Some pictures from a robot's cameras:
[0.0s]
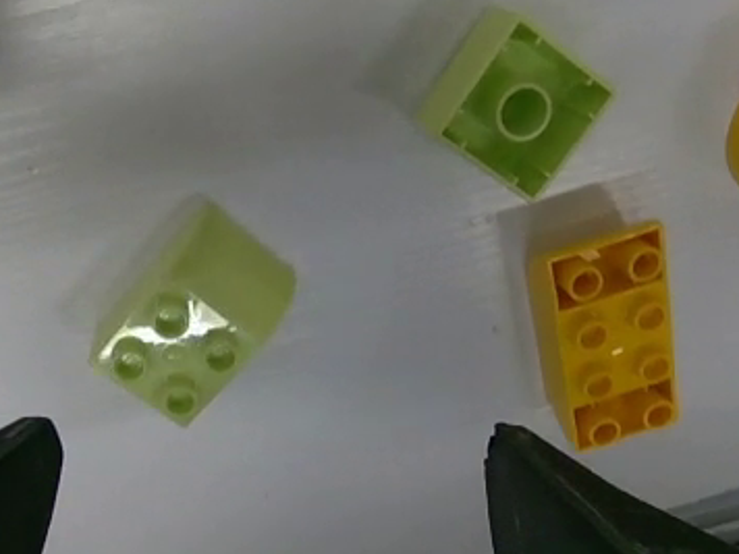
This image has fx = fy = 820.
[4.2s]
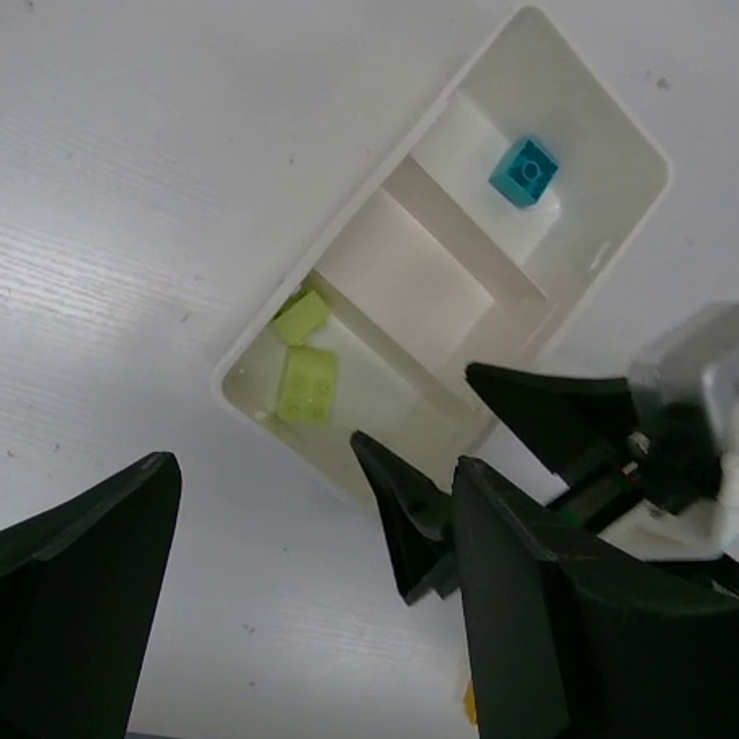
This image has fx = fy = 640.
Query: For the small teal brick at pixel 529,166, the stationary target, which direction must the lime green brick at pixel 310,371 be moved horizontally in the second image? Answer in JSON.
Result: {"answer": "right"}
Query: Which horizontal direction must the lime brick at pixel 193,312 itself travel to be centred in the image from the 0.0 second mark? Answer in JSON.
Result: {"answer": "right"}
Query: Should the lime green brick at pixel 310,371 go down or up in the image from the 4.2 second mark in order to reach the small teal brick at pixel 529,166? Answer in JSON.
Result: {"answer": "up"}
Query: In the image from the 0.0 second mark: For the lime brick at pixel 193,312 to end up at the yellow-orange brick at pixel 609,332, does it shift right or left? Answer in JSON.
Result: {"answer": "right"}
